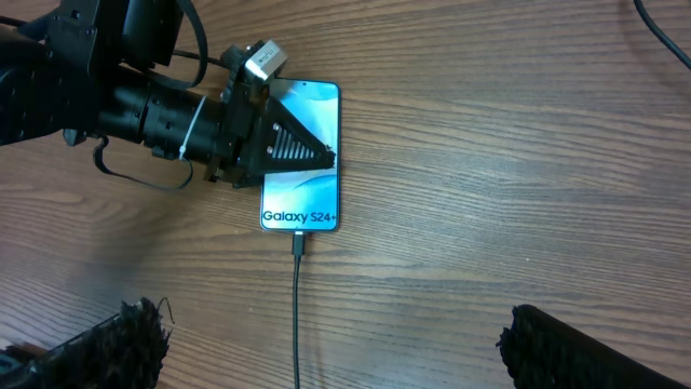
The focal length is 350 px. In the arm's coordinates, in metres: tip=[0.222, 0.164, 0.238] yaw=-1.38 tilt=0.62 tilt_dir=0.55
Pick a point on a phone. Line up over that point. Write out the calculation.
Phone: pixel (298, 192)
Spot straight below the gripper: (407, 266)
Offset right in the picture: about -0.104 m
Offset up in the picture: about 0.071 m
Picture right, in the arm's axes = (cos(yaw), sin(yaw)) = (cos(-1.38), sin(-1.38)) = (0.190, -0.982)
Picture up, in the arm's axes = (-sin(yaw), cos(yaw)) = (0.982, 0.190)
Move = offset right * picture right + offset up * picture up = -0.104 * (0.190, -0.982) + 0.071 * (0.982, 0.190) = (0.050, 0.116) m
Target = tip + move = (0.222, 0.164) + (0.050, 0.116) = (0.272, 0.280) m
Distance to move = sqrt(0.050^2 + 0.116^2) = 0.126 m
Lined up to begin with (within 0.02 m)? 0.126 >= 0.02, so no
